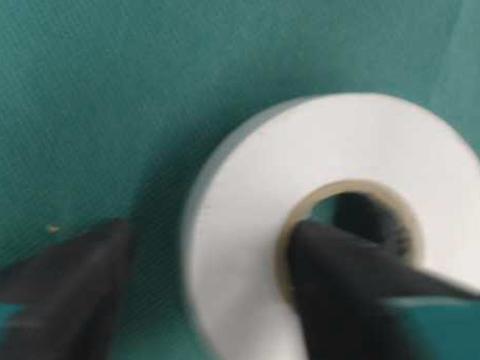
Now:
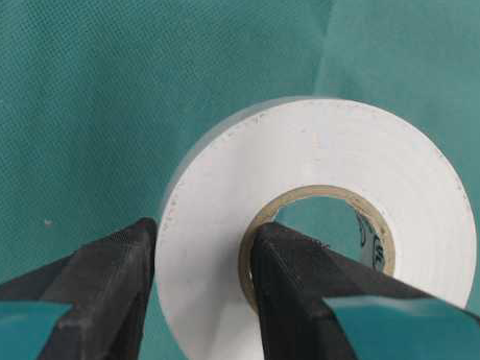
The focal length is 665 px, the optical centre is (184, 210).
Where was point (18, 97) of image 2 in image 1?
[18, 31]
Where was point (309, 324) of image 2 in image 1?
on the gripper
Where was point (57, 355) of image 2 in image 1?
on the gripper
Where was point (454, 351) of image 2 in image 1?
on the gripper
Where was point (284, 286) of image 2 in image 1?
on the gripper
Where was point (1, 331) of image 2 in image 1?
on the gripper
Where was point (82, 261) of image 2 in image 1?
on the gripper
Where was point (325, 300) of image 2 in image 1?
on the gripper
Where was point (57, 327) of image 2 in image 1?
on the gripper
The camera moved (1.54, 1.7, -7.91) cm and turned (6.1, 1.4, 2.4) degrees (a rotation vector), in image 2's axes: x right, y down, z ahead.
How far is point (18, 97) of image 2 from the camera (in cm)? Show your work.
Match in image 1: (18, 31)
Lens distortion: small
With the camera's turn undone = (18, 31) rotated by (-6.1, -1.4, -2.4) degrees = (-1, 111)
Shift in x = -1 − 18 = -19 px
Pixels from centre = -1 − 184 = -185 px
Depth = (focal length × move right − pixels from centre × move ahead) ÷ shift = (665 × 1.54 − (-185) × (-7.91)) ÷ (-19) = (1024.1 − 1463.35) ÷ (-19) = -439.25 ÷ (-19) = 23.1 cm
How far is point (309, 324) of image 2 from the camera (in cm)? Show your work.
Match in image 1: it moves with the camera, so can't triangulate
Depth ≈ 9.4 cm
